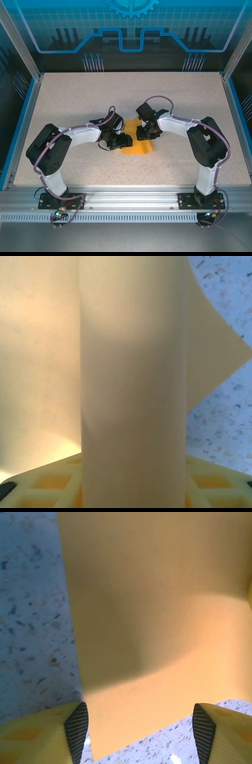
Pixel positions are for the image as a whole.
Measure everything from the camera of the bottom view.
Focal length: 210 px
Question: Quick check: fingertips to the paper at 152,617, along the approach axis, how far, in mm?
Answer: Approx. 24 millimeters

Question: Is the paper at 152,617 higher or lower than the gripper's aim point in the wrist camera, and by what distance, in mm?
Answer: 37 millimeters up

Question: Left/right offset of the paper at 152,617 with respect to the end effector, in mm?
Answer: 6 millimeters to the right

